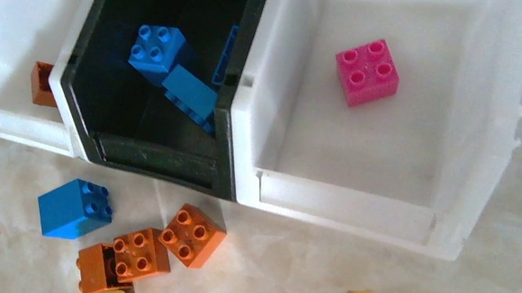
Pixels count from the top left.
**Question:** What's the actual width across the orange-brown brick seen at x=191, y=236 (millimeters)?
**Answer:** My estimate is 35 millimeters.

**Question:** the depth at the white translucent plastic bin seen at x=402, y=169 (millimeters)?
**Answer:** About 220 millimeters from the camera.

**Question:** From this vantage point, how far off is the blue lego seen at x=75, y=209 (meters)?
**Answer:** 0.254 meters.

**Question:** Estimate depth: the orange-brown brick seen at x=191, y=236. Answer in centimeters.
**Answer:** It's 23.4 centimeters away.

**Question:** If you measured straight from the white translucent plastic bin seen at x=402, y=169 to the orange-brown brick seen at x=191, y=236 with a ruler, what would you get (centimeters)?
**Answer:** Roughly 14.1 centimeters.

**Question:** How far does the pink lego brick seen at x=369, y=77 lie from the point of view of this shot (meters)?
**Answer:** It's about 0.219 meters away.

